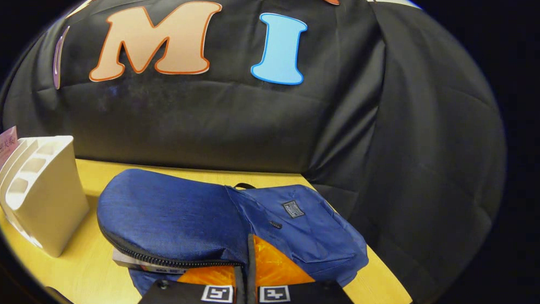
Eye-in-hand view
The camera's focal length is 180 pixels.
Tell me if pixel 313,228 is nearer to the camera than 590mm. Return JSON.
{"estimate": true}
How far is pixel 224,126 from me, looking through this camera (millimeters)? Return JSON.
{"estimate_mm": 535}
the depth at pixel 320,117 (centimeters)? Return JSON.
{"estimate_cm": 63.9}
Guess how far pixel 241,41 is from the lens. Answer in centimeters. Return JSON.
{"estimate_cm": 44.6}
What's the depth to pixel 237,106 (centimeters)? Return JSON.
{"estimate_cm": 52.6}
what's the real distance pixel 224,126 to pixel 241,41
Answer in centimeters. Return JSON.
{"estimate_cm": 32.7}
